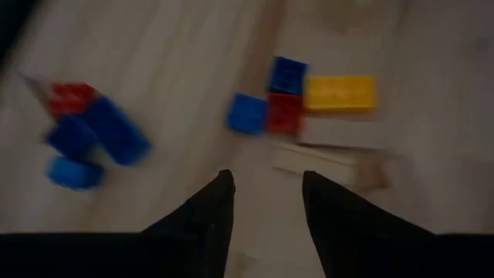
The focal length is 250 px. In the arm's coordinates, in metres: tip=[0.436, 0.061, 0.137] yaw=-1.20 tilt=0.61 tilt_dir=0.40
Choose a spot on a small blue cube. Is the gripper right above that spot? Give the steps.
Small blue cube: pixel (78, 174)
Where the gripper would land: (263, 196)
Gap right in the image ≈ -0.162 m
Gap up in the image ≈ 0.018 m
Image right, in the arm's axes = (cos(yaw), sin(yaw)) = (cos(-1.20), sin(-1.20)) = (0.362, -0.932)
Image up, in the arm's axes = (-sin(yaw), cos(yaw)) = (0.932, 0.362)
Move = gap right × image right + gap up × image up = -0.162 × (0.362, -0.932) + 0.018 × (0.932, 0.362) = (-0.042, 0.158) m
Target = tip + move = (0.436, 0.061) + (-0.042, 0.158) = (0.394, 0.219) m
Distance to move = √((-0.042)² + 0.158²) = 0.163 m
Lined up (within 0.02 m)? 0.163 ≥ 0.02, so no
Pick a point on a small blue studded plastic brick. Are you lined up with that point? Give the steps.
Small blue studded plastic brick: pixel (245, 118)
Where the gripper would land: (263, 196)
Gap right in the image ≈ -0.016 m
Gap up in the image ≈ 0.069 m
Image right, in the arm's axes = (cos(yaw), sin(yaw)) = (cos(-1.20), sin(-1.20)) = (0.362, -0.932)
Image up, in the arm's axes = (-sin(yaw), cos(yaw)) = (0.932, 0.362)
Move = gap right × image right + gap up × image up = -0.016 × (0.362, -0.932) + 0.069 × (0.932, 0.362) = (0.059, 0.040) m
Target = tip + move = (0.436, 0.061) + (0.059, 0.040) = (0.495, 0.101) m
Distance to move = √(0.059² + 0.040²) = 0.071 m
Lined up (within 0.02 m)? 0.071 ≥ 0.02, so no
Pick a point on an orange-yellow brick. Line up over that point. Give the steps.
Orange-yellow brick: pixel (335, 93)
Where the gripper would land: (263, 196)
Gap right in the image ≈ 0.068 m
Gap up in the image ≈ 0.093 m
Image right, in the arm's axes = (cos(yaw), sin(yaw)) = (cos(-1.20), sin(-1.20)) = (0.362, -0.932)
Image up, in the arm's axes = (-sin(yaw), cos(yaw)) = (0.932, 0.362)
Move = gap right × image right + gap up × image up = 0.068 × (0.362, -0.932) + 0.093 × (0.932, 0.362) = (0.111, -0.030) m
Target = tip + move = (0.436, 0.061) + (0.111, -0.030) = (0.547, 0.031) m
Distance to move = √(0.111² + (-0.030)²) = 0.115 m
Lined up already (within 0.02 m)? 0.115 ≥ 0.02, so no
